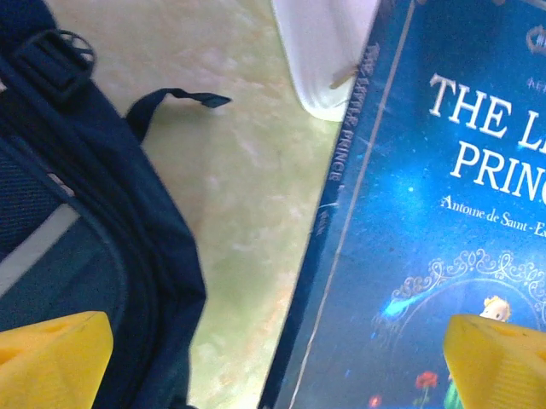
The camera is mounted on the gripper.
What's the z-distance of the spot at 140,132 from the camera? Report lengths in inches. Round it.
10 in.

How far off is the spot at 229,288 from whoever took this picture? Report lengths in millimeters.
282 mm.

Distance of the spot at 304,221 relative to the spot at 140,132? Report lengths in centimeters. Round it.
18 cm.

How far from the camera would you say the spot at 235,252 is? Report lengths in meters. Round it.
0.29 m.

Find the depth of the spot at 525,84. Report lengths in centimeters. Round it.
13 cm.

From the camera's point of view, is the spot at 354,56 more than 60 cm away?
No.

